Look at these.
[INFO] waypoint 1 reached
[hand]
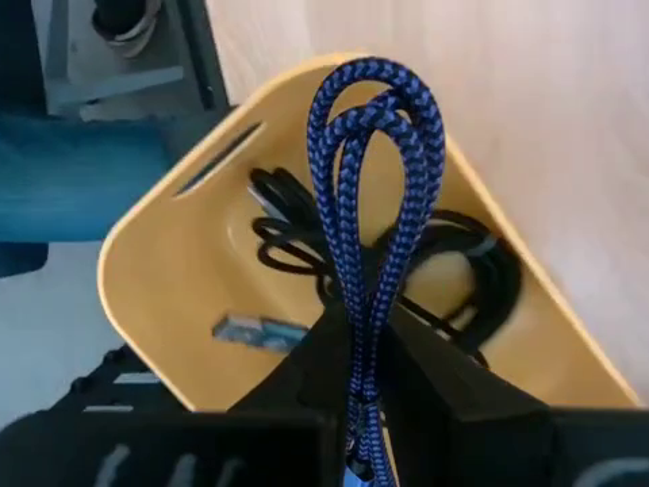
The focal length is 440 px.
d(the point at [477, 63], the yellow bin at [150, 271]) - 162 mm
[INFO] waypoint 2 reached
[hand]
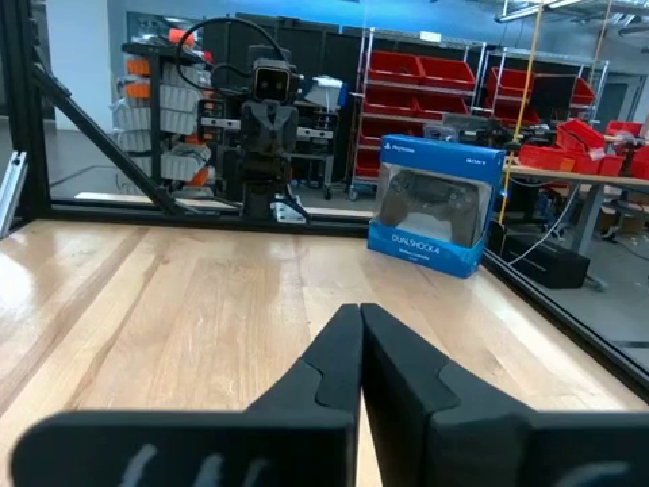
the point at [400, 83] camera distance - 3686 mm
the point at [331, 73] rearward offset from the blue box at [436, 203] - 3104 mm
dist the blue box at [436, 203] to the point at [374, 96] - 3355 mm
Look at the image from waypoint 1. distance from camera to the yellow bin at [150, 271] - 181 mm
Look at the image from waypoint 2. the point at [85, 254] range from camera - 579 mm
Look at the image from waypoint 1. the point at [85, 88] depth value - 1022 mm
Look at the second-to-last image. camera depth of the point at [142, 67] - 971 mm
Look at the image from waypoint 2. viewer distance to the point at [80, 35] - 3598 mm
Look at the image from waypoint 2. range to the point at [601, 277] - 2963 mm
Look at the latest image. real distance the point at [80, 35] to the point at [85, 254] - 3891 mm
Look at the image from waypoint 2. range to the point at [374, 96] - 3775 mm
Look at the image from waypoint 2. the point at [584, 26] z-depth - 4692 mm
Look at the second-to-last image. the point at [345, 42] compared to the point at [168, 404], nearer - the point at [345, 42]
